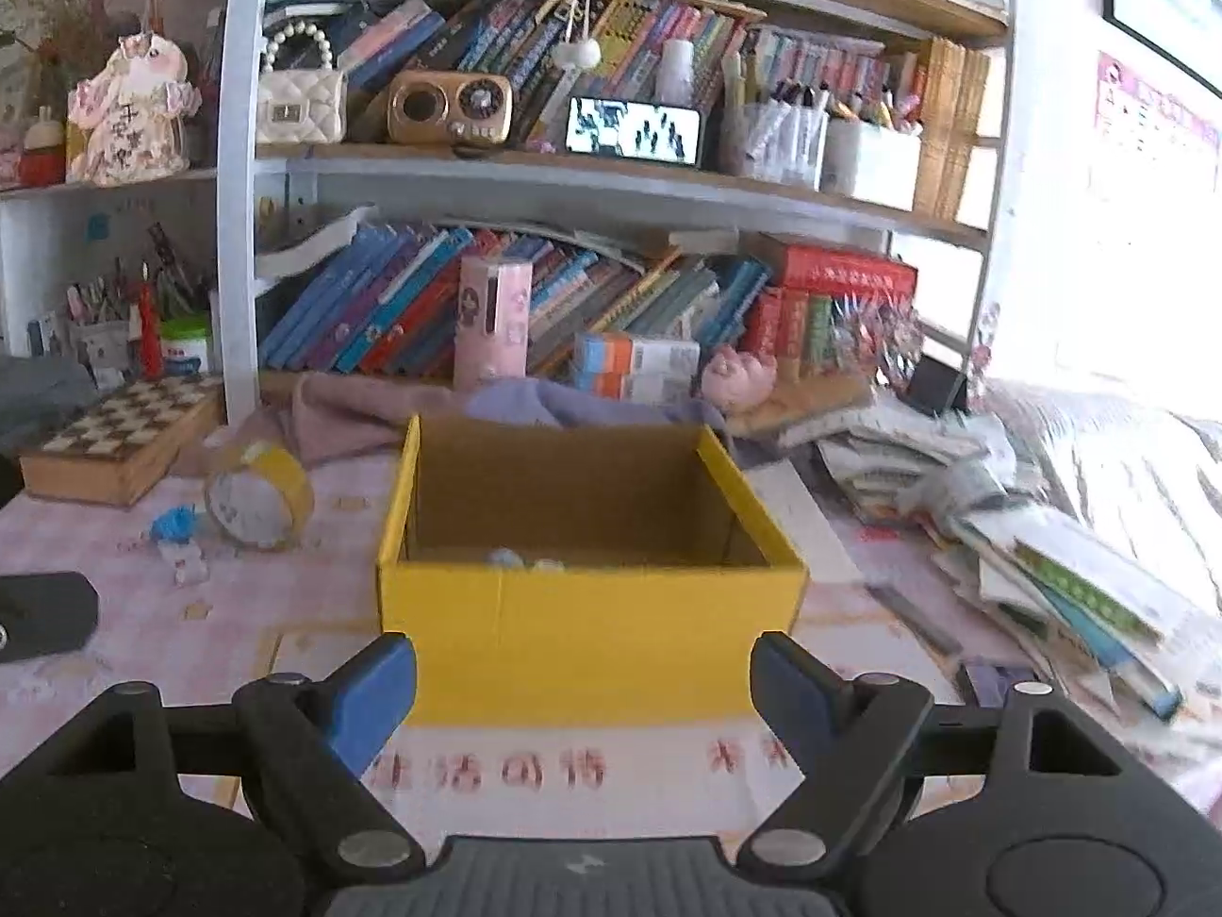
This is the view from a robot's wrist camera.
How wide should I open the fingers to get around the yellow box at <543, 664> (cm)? approximately 23.8 centimeters
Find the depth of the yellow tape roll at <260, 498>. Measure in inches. approximately 21.2 inches
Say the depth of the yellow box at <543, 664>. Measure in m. approximately 0.395 meters
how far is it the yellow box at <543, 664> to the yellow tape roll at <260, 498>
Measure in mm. approximately 294 millimeters
